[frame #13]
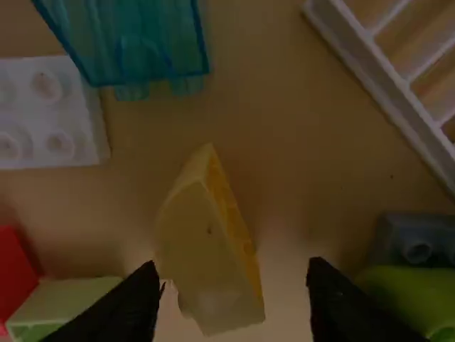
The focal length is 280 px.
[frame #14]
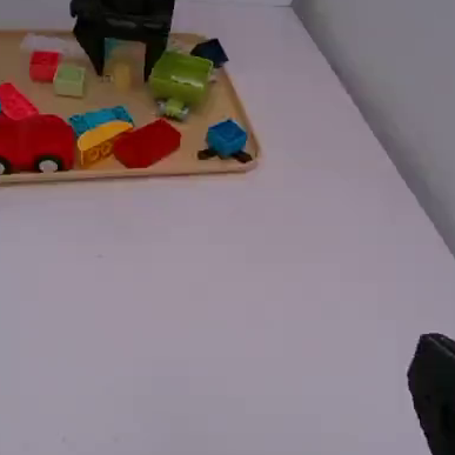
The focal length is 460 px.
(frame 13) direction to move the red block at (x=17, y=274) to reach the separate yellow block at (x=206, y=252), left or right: right
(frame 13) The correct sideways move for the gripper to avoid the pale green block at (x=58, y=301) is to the right.
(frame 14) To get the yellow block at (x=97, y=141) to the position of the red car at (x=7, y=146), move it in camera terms 79 millimetres to the left, 6 millimetres down and 20 millimetres back.
